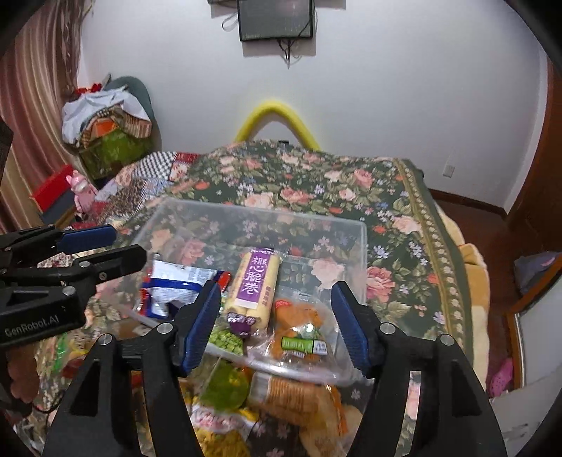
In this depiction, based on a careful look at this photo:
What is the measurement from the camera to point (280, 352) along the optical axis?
16.7cm

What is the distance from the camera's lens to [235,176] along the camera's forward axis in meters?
0.426

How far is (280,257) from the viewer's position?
284mm

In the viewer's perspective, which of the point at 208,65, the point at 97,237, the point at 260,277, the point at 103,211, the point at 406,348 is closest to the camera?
the point at 406,348

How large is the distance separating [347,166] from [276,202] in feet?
0.884

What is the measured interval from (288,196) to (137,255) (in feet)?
1.012

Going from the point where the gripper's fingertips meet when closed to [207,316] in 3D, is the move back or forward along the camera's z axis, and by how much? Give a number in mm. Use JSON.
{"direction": "back", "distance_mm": 41}

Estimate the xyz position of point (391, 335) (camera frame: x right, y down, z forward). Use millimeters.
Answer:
(44, 39, 67)

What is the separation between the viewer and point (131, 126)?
1.096 metres

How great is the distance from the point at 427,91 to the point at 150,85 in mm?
1827

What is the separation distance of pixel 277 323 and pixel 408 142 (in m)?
1.425

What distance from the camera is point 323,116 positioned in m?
1.148

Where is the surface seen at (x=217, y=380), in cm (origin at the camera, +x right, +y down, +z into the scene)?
(-4.9, 12.4, 14.9)

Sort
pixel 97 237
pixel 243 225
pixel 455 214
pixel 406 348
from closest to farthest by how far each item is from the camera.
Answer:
1. pixel 406 348
2. pixel 97 237
3. pixel 243 225
4. pixel 455 214

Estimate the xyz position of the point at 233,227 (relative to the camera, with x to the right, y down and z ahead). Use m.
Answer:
(-0.052, -0.007, 0.274)

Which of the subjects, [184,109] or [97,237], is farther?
[184,109]

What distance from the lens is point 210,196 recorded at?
1.281 ft

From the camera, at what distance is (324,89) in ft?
3.364

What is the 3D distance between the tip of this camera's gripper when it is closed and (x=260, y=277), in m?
0.100

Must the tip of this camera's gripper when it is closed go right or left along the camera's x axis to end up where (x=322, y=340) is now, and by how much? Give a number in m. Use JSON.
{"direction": "right", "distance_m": 0.038}

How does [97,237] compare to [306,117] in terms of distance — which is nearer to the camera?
[97,237]

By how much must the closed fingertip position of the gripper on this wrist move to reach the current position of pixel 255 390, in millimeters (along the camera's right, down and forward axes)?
(-18, 99, 23)

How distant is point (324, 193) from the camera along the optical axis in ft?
1.412

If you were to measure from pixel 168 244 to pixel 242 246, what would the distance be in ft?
0.349

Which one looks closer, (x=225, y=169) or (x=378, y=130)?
(x=225, y=169)

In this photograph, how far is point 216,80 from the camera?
1074mm

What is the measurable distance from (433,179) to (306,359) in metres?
1.646
